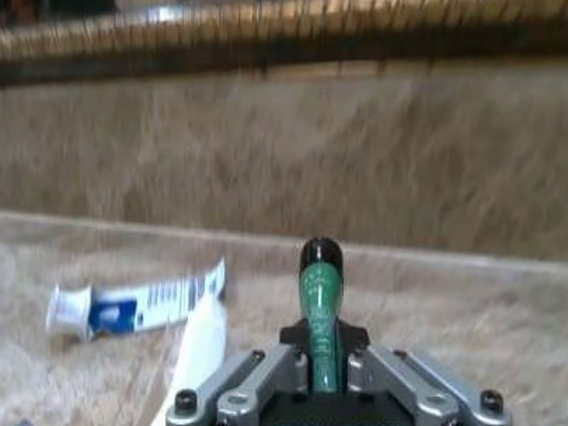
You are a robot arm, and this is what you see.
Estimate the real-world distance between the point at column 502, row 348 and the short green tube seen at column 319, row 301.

Just about 166 mm.

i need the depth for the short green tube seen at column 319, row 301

227 mm, roughly.

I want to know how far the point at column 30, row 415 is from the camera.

It's about 335 mm away.

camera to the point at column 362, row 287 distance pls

Maybe 388 mm.

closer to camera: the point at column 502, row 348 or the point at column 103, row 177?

the point at column 502, row 348

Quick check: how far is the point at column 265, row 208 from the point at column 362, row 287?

They're about 121 mm apart.

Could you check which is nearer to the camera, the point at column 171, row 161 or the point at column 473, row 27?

The point at column 473, row 27 is closer to the camera.

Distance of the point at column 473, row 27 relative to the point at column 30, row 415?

Somewhere around 386 mm.

